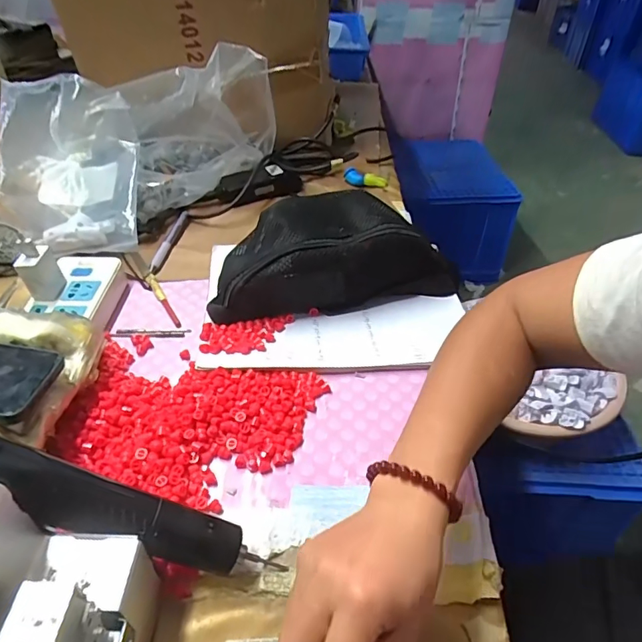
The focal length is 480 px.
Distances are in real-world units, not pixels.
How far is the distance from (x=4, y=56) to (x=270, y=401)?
1.210 meters

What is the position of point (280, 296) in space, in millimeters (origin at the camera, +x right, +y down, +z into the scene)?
(-45, -27, 530)

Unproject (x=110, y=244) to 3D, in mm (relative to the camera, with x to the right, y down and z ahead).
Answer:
(-273, -99, 627)

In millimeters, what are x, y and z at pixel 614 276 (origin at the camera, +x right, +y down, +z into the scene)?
(179, -27, 294)

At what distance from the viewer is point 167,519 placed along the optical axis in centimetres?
31.6

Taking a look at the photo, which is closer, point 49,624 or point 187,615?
point 49,624

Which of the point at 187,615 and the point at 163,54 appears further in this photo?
the point at 163,54

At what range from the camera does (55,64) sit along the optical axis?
1.258m

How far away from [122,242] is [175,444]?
326 millimetres

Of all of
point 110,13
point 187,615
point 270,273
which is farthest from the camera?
point 110,13

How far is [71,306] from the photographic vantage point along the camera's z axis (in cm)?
52.5

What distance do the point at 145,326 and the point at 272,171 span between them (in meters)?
0.389

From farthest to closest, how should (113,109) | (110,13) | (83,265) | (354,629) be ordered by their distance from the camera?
(110,13)
(113,109)
(83,265)
(354,629)

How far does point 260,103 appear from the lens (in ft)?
2.582

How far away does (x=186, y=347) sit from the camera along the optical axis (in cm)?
51.9

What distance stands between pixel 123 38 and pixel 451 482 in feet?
3.109

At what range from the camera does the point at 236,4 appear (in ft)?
2.737

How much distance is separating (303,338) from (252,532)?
8.52 inches

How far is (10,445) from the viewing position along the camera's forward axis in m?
0.295

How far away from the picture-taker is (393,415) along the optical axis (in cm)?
45.3

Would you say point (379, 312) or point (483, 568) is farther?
point (379, 312)

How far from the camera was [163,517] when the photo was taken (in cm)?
31.6

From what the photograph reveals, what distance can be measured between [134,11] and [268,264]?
63.0 cm
